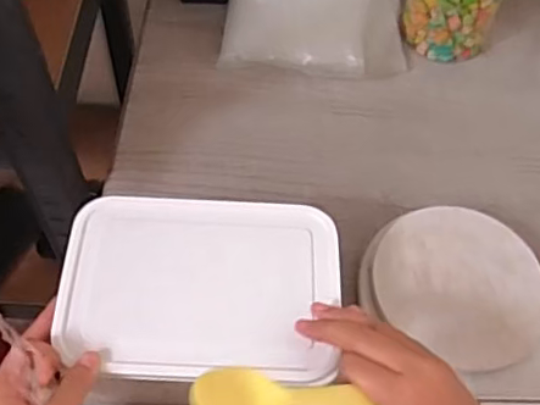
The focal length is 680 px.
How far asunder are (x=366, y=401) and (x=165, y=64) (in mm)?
416

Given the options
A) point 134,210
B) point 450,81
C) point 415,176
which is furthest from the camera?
point 450,81

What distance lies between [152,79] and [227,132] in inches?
3.66

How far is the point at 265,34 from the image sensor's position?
2.186ft

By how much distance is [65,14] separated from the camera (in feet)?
2.02

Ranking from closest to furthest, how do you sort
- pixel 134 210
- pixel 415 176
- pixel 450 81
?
pixel 134 210
pixel 415 176
pixel 450 81

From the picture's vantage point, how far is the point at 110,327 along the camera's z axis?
452mm

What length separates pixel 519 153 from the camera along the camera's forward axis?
0.66 meters

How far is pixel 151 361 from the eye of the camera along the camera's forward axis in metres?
0.45

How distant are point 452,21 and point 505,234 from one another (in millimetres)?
228

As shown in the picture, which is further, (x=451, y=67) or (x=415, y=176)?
(x=451, y=67)

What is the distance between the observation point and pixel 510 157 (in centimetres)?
65.7

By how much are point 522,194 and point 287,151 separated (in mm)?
218

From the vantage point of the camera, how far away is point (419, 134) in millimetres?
662

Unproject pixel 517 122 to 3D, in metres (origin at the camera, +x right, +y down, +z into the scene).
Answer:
(0.248, -0.081, 0.686)

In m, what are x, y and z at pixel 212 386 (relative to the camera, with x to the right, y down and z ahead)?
(-0.028, 0.089, 0.342)

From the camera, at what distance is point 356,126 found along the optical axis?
0.66m

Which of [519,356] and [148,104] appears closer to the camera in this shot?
[519,356]

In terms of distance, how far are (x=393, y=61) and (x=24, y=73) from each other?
375 mm

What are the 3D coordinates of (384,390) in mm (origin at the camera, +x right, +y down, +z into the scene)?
(62, 102, 382)

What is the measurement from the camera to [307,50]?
644 mm

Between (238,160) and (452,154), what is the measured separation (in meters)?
0.20

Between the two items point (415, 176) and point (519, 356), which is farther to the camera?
point (415, 176)
